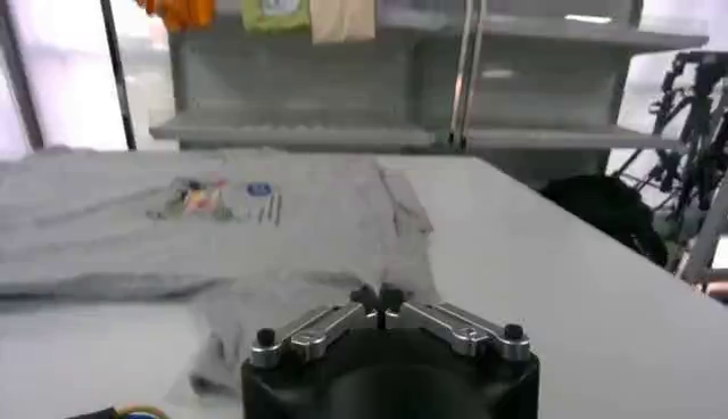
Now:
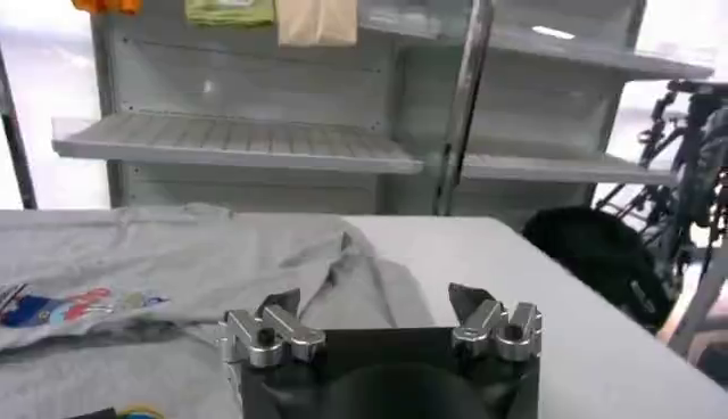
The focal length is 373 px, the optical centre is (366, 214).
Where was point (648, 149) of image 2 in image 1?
[659, 119]
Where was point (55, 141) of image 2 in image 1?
[150, 128]
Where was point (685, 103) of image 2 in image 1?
[691, 73]
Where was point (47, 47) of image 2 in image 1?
[132, 61]
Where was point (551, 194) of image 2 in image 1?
[563, 165]
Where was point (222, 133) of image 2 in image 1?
[270, 120]
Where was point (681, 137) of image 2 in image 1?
[690, 105]
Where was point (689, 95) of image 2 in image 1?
[695, 65]
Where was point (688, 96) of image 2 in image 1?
[694, 66]
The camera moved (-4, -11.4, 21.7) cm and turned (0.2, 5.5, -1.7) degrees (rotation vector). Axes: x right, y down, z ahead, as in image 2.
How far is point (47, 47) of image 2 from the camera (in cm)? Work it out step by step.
Same point in image 1: (132, 61)
Lens distortion: small
With the camera's turn undone = (132, 61) rotated by (-0.2, -5.5, 1.7) degrees = (84, 44)
Parallax in x = 84 - 47 = 37 px
Pixels from centre = 84 - 366 = -282 px
Depth = (focal length · move right - pixels from centre · move ahead) / parallax = (373 · (-4) - (-282) · 21.7) / 37 = (-1492 - (-6119.4)) / 37 = 4627.4 / 37 = 125.1 cm
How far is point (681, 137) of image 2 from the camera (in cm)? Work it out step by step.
Same point in image 1: (690, 105)
Lens distortion: small
With the camera's turn undone = (690, 105) rotated by (-0.2, -5.5, 1.7) degrees = (634, 123)
Parallax in x = 634 - 681 = -47 px
Pixels from centre = 634 - 366 = 268 px
Depth = (focal length · move right - pixels from centre · move ahead) / parallax = (373 · (-4) - 268 · 21.7) / (-47) = (-1492 - 5815.6) / (-47) = -7307.6 / (-47) = 155.5 cm
